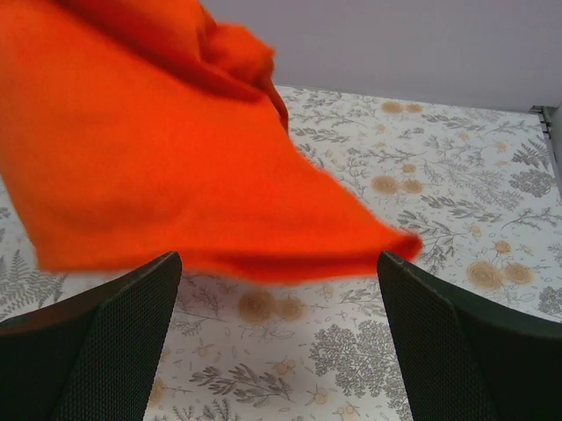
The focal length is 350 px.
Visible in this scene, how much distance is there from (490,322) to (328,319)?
33.4 centimetres

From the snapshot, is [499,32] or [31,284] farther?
[499,32]

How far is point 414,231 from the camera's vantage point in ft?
1.516

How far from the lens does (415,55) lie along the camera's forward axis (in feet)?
2.042

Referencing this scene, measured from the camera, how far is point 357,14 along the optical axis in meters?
0.599

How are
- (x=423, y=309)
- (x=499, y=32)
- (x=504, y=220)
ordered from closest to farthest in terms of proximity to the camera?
(x=423, y=309) → (x=504, y=220) → (x=499, y=32)

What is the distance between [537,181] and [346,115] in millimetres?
319

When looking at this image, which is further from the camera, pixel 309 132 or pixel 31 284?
pixel 309 132

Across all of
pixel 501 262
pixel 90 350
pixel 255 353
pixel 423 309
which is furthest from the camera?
pixel 501 262

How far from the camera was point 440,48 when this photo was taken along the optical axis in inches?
23.70

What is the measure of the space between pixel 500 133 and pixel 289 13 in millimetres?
431

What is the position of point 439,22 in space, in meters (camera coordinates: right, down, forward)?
(0.266, -0.323, 0.573)

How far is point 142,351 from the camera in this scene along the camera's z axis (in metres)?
0.108

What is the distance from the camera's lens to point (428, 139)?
1.889 feet

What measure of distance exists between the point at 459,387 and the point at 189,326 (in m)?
0.359

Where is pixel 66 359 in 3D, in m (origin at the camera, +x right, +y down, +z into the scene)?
(-0.045, 0.030, 0.071)

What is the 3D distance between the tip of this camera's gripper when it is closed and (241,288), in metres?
0.286

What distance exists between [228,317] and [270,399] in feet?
0.331

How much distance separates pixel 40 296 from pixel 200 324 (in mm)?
214

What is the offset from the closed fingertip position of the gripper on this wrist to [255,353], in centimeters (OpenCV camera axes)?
(-2.7, 13.1, 22.4)

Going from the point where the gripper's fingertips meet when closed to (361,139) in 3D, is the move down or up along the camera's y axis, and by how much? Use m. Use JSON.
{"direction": "up", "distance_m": 0.148}

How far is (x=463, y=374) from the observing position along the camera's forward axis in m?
0.078

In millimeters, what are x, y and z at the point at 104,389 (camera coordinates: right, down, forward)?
(-45, 44, 86)

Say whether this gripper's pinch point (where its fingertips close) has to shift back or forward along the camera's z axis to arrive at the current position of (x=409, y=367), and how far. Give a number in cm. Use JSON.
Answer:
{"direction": "back", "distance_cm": 3.8}

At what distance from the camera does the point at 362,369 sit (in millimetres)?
357

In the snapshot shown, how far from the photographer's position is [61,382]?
7.0cm

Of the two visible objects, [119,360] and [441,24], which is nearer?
[119,360]
